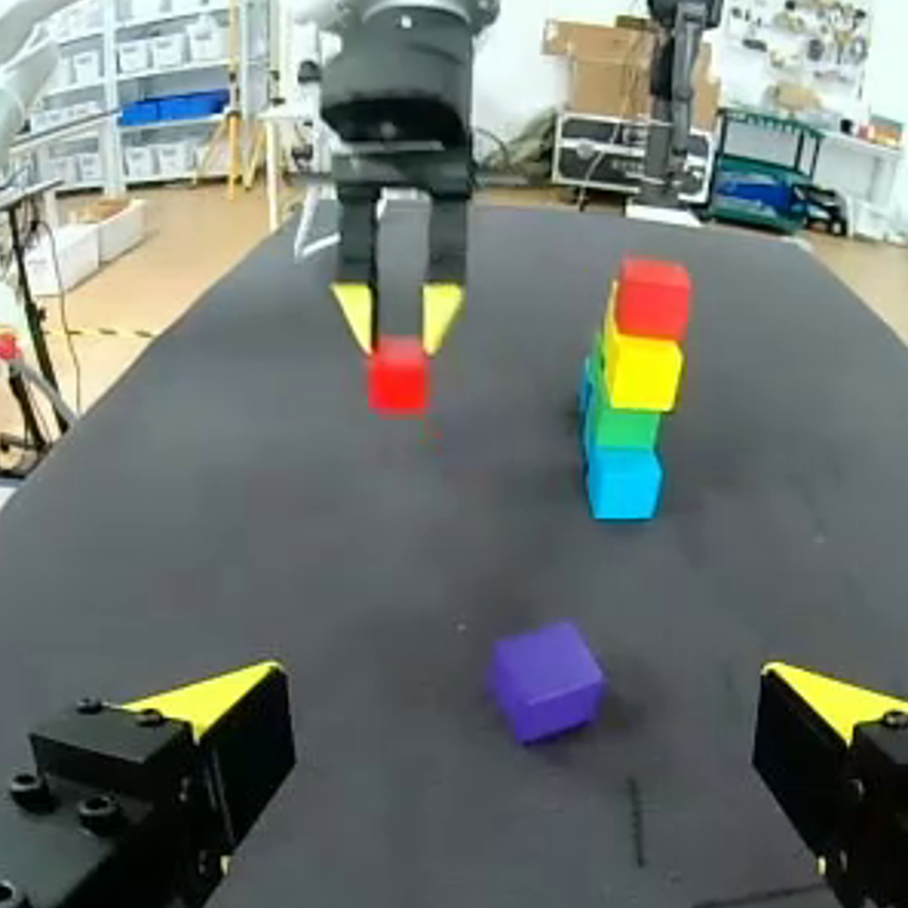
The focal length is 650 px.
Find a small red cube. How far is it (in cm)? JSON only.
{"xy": [400, 369], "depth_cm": 33.2}
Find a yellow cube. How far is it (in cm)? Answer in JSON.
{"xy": [639, 363], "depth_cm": 29.8}
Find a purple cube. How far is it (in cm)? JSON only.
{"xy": [544, 676], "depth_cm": 21.1}
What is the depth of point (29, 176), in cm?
334.0
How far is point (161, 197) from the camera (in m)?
3.787
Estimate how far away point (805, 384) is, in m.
0.480
